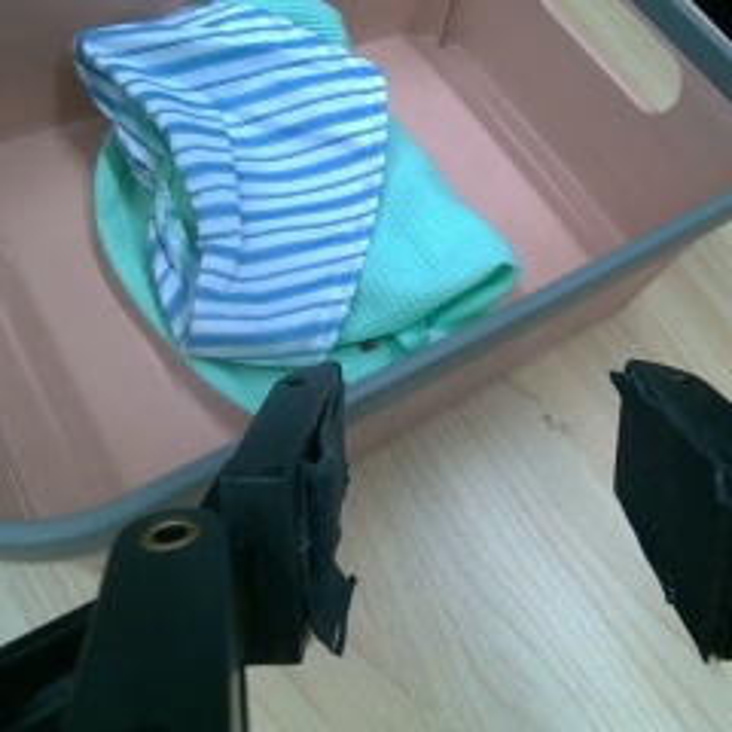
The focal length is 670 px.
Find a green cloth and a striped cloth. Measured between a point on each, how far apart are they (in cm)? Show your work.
Green cloth: pixel (443, 272), depth ≈ 23.5 cm
Striped cloth: pixel (239, 99), depth ≈ 24.5 cm
Difference in the image plane ≈ 10.0 cm
Depth difference = 24.5 - 23.5 = 1.0 cm
Distance = sqrt(difference in the image plane^2 + depth difference^2) = sqrt(10.0^2 + 1.0^2) = 10.0 cm
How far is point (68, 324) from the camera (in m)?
0.23
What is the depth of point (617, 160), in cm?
28.1
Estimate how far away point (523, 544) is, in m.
0.23
